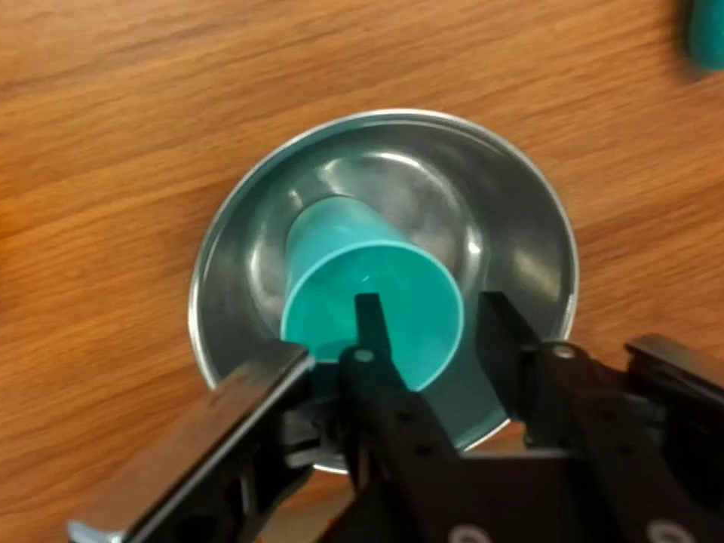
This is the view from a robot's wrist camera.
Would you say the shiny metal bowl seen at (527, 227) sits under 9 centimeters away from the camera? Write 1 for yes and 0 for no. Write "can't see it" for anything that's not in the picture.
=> 0
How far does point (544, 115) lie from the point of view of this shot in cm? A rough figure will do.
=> ~21 centimeters
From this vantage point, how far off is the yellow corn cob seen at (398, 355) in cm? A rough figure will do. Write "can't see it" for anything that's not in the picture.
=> can't see it
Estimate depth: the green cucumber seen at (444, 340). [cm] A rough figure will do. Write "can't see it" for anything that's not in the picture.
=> can't see it
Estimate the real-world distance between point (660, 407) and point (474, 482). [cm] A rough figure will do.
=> ~6 centimeters
